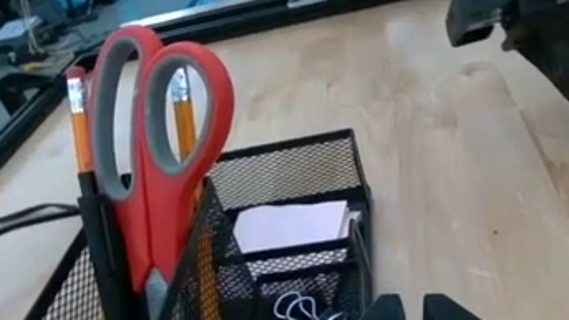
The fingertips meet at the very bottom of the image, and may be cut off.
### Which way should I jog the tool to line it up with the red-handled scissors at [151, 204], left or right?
That's left.

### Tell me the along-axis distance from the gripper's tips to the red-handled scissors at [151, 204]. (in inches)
That'd be 3.5 in.

